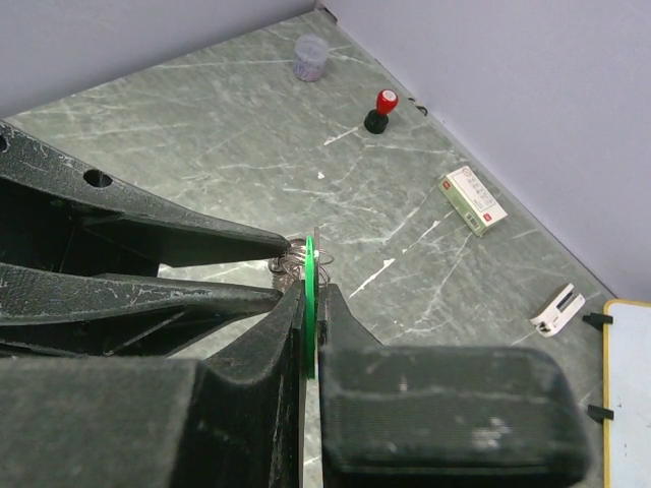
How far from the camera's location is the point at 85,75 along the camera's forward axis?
620mm

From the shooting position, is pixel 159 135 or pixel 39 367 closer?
pixel 39 367

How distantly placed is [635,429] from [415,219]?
42.5cm

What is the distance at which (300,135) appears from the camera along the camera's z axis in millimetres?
677

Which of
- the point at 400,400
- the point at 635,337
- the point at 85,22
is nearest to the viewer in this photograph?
the point at 400,400

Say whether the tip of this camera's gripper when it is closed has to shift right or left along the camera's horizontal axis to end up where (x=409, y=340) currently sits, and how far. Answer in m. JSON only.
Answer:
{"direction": "right", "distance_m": 0.111}

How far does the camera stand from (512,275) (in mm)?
661

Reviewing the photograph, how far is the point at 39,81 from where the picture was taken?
577mm

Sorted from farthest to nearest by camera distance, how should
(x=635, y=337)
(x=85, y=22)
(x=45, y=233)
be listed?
(x=635, y=337)
(x=85, y=22)
(x=45, y=233)

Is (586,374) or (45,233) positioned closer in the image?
(45,233)

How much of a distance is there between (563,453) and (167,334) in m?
0.166

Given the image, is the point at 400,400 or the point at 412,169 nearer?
the point at 400,400

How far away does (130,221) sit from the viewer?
0.519ft

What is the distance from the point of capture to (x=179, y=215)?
165 millimetres

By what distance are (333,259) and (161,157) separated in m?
0.300

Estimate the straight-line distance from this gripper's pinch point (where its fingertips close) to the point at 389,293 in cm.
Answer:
45.5

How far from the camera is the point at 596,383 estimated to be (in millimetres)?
609

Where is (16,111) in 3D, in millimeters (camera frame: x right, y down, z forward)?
(-467, -192, 584)

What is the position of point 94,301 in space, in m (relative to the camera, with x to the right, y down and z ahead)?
(-0.081, 0.021, 0.135)

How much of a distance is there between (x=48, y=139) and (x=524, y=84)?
726 millimetres

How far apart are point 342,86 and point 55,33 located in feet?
1.477

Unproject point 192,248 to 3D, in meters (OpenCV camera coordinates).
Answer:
(-0.063, 0.003, 0.179)

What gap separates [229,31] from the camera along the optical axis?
29.72 inches

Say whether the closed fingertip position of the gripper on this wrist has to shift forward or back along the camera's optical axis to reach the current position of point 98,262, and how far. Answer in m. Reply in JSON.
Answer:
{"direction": "forward", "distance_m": 0.024}

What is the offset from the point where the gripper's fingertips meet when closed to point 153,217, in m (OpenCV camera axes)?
(-0.069, -0.026, 0.010)

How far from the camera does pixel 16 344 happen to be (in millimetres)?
137

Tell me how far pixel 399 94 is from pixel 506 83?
7.93 inches
